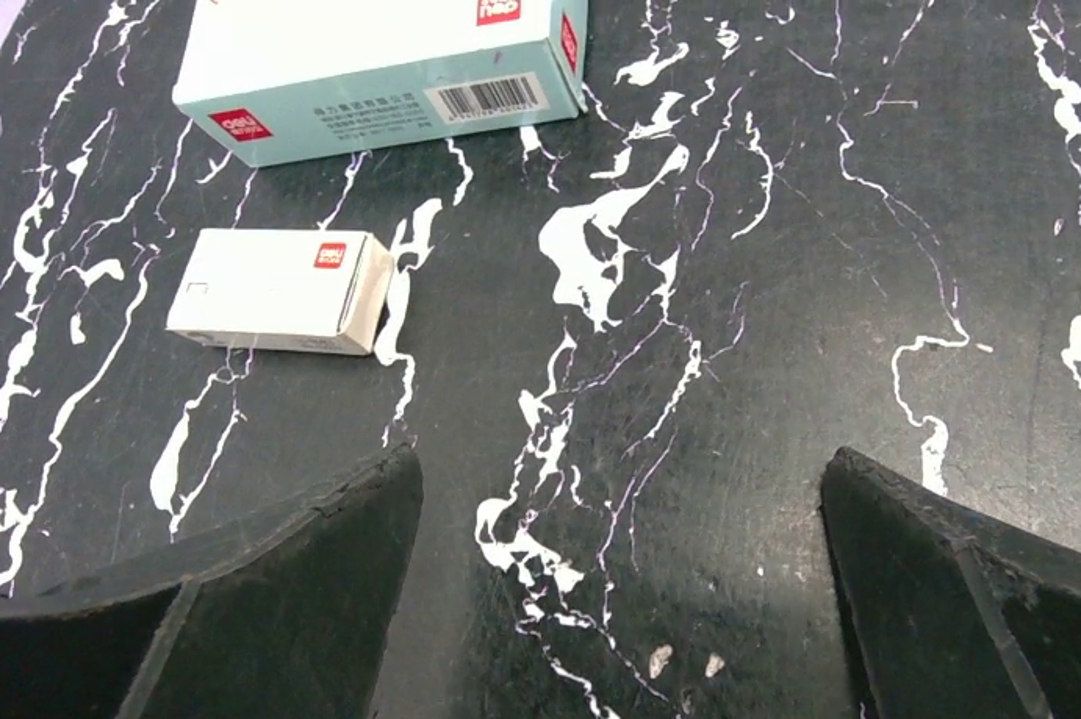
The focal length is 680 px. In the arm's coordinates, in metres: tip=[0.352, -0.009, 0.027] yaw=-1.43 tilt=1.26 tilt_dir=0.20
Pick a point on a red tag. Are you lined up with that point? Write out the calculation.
Red tag: pixel (237, 121)
Going straight down, the gripper lands at: (631, 475)
Error right in the picture ≈ -0.115 m
Error up in the picture ≈ 0.104 m
Picture right, in the arm's axes = (cos(yaw), sin(yaw)) = (cos(-1.43), sin(-1.43)) = (0.140, -0.990)
Picture up, in the arm's axes = (-sin(yaw), cos(yaw)) = (0.990, 0.140)
Move = error right * picture right + error up * picture up = -0.115 * (0.140, -0.990) + 0.104 * (0.990, 0.140) = (0.087, 0.128) m
Target = tip + move = (0.352, -0.009) + (0.087, 0.128) = (0.439, 0.119) m
Length of the move = sqrt(0.087^2 + 0.128^2) = 0.155 m
Lined up (within 0.02 m)? 0.155 >= 0.02, so no
